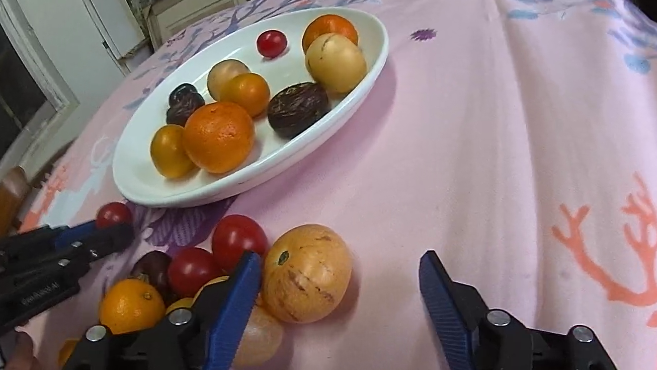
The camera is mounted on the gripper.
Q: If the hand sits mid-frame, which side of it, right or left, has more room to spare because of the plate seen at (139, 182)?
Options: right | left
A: right
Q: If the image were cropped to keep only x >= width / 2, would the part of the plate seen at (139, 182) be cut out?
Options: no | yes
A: yes
